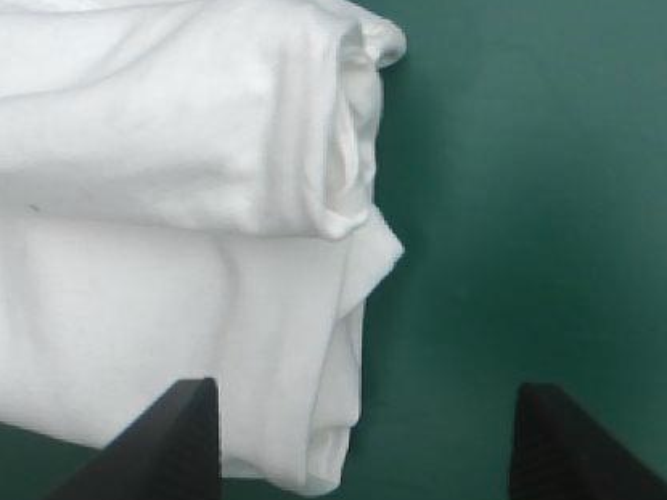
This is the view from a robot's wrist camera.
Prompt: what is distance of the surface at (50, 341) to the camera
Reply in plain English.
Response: The distance between the lens and the surface at (50, 341) is 0.223 metres.

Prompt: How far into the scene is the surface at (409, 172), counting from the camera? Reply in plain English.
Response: Relative to the camera, the surface at (409, 172) sits at a depth of 0.218 metres.

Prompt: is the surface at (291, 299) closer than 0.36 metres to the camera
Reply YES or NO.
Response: YES

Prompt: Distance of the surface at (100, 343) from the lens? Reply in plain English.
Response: The camera sees the surface at (100, 343) at a depth of 0.219 metres.

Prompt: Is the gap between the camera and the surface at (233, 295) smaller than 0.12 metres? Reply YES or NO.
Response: NO

